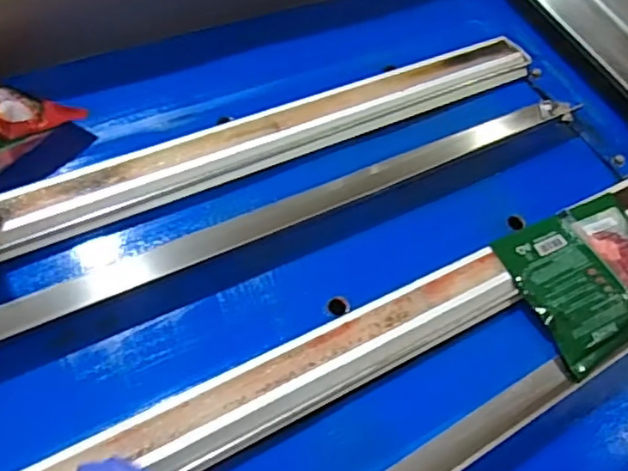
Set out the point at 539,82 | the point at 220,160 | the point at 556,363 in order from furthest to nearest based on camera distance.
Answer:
1. the point at 539,82
2. the point at 220,160
3. the point at 556,363

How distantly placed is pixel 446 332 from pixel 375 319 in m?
0.060

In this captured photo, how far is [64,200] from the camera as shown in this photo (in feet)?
1.799

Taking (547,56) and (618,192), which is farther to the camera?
(547,56)

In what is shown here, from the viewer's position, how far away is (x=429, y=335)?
520 mm

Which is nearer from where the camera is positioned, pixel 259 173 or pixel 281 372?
pixel 281 372

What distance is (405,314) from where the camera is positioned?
1.727 feet

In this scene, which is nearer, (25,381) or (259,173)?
(25,381)

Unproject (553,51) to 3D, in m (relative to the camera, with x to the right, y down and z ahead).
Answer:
(0.282, -0.216, 0.738)

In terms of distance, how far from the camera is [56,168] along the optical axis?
58.7 cm

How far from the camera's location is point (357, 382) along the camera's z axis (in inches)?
19.63

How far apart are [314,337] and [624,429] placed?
0.884ft

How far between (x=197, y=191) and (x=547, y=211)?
1.111 feet

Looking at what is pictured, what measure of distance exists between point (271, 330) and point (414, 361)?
121 millimetres

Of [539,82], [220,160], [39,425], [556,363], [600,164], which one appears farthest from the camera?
[539,82]

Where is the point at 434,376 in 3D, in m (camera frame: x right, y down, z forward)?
(0.099, 0.116, 0.518)

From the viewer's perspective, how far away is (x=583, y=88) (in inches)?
28.39

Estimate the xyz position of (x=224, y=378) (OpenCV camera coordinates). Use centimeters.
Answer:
(-6.7, 10.8, 48.2)

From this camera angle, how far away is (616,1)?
30.94 inches

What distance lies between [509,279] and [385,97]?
0.225 metres

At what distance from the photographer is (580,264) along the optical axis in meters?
0.564

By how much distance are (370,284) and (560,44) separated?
1.326 feet

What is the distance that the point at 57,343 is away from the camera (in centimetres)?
52.7
